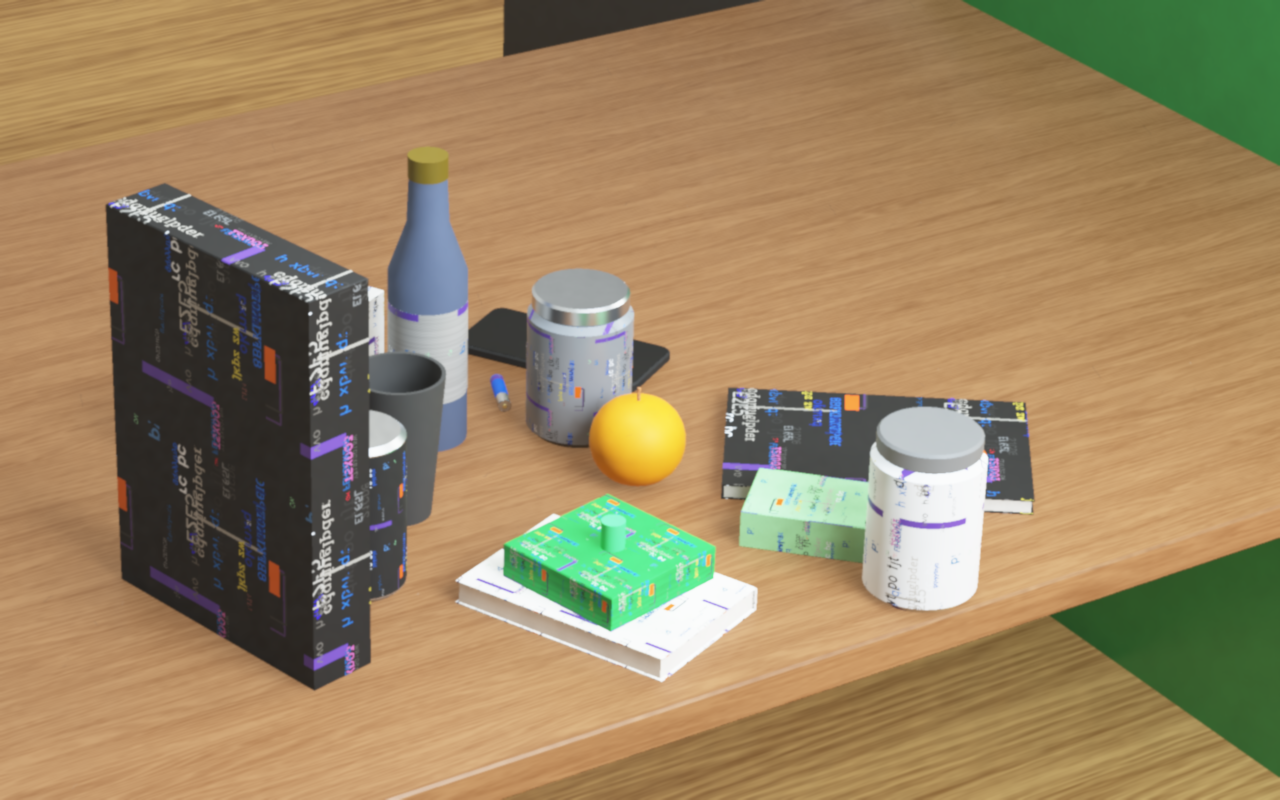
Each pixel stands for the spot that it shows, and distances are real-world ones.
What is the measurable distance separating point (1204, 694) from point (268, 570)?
4.517 ft

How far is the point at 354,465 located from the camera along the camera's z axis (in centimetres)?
234.7

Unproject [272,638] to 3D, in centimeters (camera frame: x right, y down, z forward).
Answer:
(-24.7, 16.0, 241.0)

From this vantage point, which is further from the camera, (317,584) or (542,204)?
(542,204)

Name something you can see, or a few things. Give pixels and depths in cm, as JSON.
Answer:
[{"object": "bottle", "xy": [431, 287], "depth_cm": 263.3}]

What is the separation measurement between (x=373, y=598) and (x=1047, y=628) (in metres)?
1.31

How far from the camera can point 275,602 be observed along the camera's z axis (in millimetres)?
2394

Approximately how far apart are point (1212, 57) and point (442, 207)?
0.94m

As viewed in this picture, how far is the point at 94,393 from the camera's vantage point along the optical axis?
276.6 centimetres

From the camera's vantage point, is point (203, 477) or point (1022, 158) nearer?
point (203, 477)

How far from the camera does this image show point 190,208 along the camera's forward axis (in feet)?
7.81

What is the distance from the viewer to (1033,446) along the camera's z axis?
273.5 cm

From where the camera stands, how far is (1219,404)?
2.81 metres

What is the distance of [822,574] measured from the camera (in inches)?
100.53

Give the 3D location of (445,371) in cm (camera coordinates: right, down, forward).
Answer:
(-13.9, -2.0, 256.9)

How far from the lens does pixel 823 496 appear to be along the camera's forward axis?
259.4 centimetres

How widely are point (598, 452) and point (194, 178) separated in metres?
0.65

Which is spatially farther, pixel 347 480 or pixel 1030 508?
pixel 1030 508
